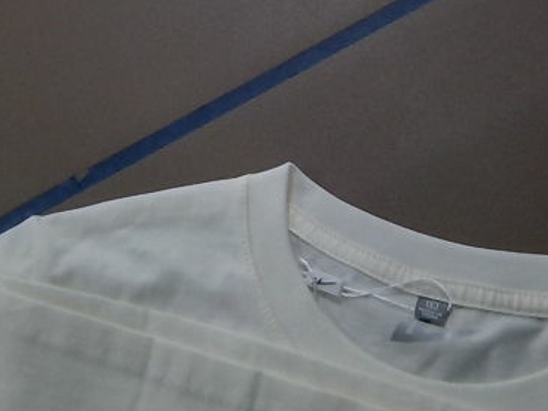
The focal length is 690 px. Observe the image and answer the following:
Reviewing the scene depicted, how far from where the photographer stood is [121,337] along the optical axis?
0.333 meters

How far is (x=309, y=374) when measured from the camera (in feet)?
1.019

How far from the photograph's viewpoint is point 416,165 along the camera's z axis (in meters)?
0.329

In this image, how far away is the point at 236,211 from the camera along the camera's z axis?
33.6 centimetres

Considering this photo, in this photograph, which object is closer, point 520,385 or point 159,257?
point 520,385

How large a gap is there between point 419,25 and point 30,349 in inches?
9.88

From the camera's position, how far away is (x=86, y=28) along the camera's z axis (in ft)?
1.286

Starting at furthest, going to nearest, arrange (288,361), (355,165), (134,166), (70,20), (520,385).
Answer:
1. (70,20)
2. (134,166)
3. (355,165)
4. (288,361)
5. (520,385)

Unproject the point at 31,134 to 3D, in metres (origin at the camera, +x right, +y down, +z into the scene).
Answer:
(-0.128, -0.038, 0.378)

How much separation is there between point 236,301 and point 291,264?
0.031 m

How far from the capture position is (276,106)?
35.4cm

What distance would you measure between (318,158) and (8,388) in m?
0.184

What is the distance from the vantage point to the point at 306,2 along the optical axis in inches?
14.53

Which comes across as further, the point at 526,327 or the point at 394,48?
the point at 394,48

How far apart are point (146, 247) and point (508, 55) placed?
203 millimetres

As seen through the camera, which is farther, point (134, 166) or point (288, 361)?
point (134, 166)

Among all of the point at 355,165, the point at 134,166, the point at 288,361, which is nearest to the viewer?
the point at 288,361

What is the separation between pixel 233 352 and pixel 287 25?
172 millimetres

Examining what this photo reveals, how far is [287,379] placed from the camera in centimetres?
31.2

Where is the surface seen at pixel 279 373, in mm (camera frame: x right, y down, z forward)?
(3, 76, 314)

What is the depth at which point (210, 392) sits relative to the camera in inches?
12.51

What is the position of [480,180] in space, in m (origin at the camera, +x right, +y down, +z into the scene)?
(0.099, -0.012, 0.321)
